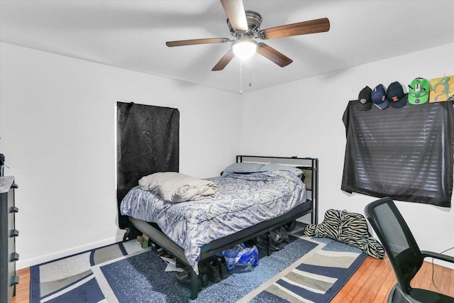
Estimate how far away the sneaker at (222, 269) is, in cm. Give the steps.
Edges: (219, 255), (225, 278)
True span across the view ≈ 24.2 cm
Span in pixels = √((225 − 219)² + (278 − 255)²) = 24 px
Focal length ≈ 230 px
Distance from the camera = focal length × true span ÷ span in pixels = 230 × 24.2 ÷ 24 = 231.9 cm
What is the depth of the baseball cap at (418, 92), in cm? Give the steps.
Edges: (418, 77), (418, 104)
True span across the view ≈ 31.3 cm
Span in pixels = 104 − 77 = 27 px
Distance from the camera = focal length × true span ÷ span in pixels = 230 × 31.3 ÷ 27 = 266.6 cm
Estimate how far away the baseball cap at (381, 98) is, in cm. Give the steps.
Edges: (377, 84), (383, 109)
True span across the view ≈ 32.1 cm
Span in pixels = √((383 − 377)² + (109 − 84)²) = 26 px
Distance from the camera = focal length × true span ÷ span in pixels = 230 × 32.1 ÷ 26 = 284.0 cm
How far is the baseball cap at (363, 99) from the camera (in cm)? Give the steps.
Edges: (366, 85), (366, 110)
True span across the view ≈ 32.6 cm
Span in pixels = 110 − 85 = 25 px
Distance from the camera = focal length × true span ÷ span in pixels = 230 × 32.6 ÷ 25 = 299.9 cm
